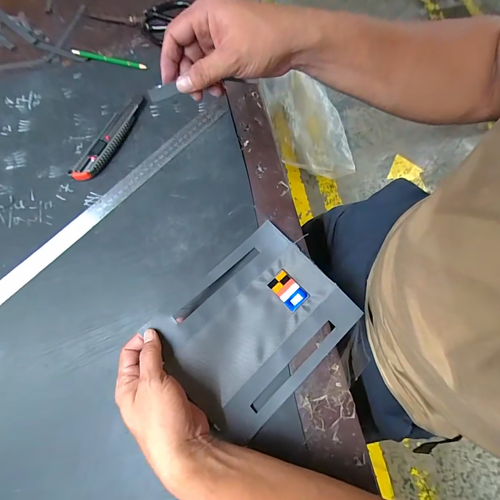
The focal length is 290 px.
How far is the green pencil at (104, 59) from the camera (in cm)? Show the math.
Edges: (71, 51), (147, 66)
Actual span across the view: about 13.4 cm
Span in the image = sqrt((147 - 71)^2 + (66 - 51)^2) = 77 px
Depth = focal length * actual span / span in the image = 290 * 13.4 / 77 = 50.5 cm
